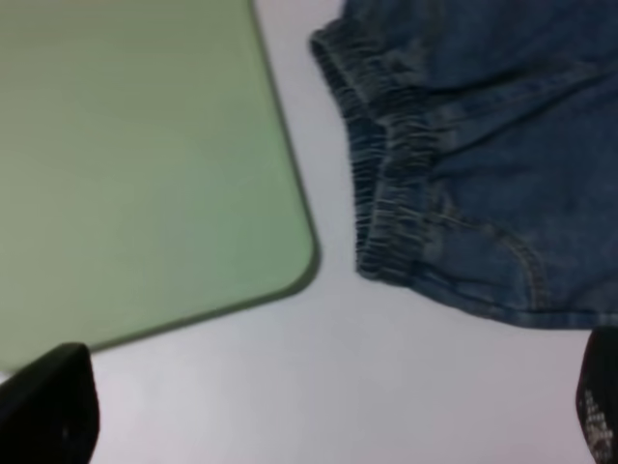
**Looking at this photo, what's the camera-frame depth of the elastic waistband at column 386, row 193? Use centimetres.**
43.3 centimetres from the camera.

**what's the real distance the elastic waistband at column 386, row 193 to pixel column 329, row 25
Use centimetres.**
Somewhere around 16.4 centimetres.

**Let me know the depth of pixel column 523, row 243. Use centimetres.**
It's about 40.3 centimetres away.

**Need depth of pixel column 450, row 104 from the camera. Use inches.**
About 17.6 inches from the camera.

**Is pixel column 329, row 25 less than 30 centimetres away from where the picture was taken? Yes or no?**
no

